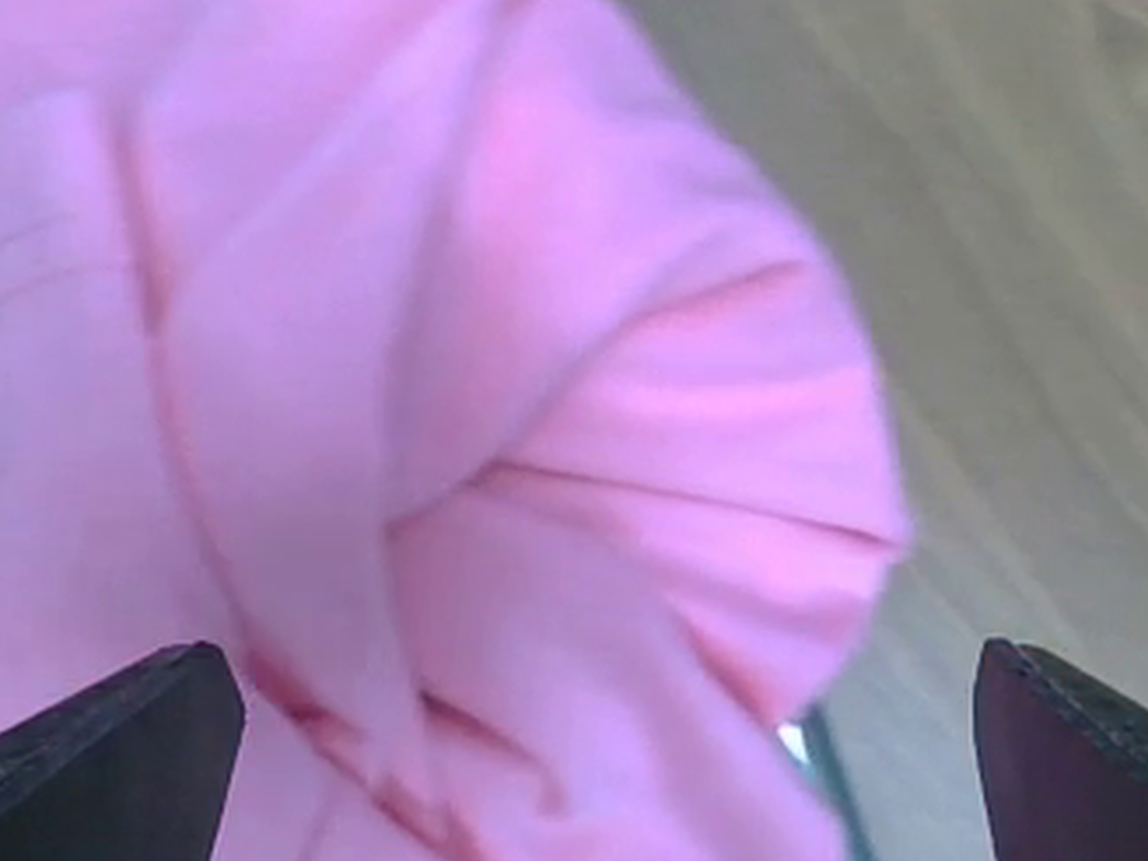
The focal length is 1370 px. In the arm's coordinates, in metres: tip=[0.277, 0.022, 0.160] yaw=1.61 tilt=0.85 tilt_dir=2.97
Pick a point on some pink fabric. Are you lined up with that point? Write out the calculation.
Pink fabric: at (246, 264)
Spot straight below the gripper: (540, 621)
Offset right in the picture ≈ -0.038 m
Offset up in the picture ≈ 0.048 m
Picture right, in the arm's axes = (cos(yaw), sin(yaw)) = (cos(1.61), sin(1.61)) = (-0.039, 0.999)
Picture up, in the arm's axes = (-sin(yaw), cos(yaw)) = (-0.999, -0.039)
Move = offset right × picture right + offset up × picture up = -0.038 × (-0.039, 0.999) + 0.048 × (-0.999, -0.039) = (-0.046, -0.040) m
New position = tip + move = (0.277, 0.022) + (-0.046, -0.040) = (0.231, -0.018) m
Length of the move = √((-0.046)² + (-0.040)²) = 0.061 m
Lined up (within 0.02 m)? 0.061 ≥ 0.02, so no
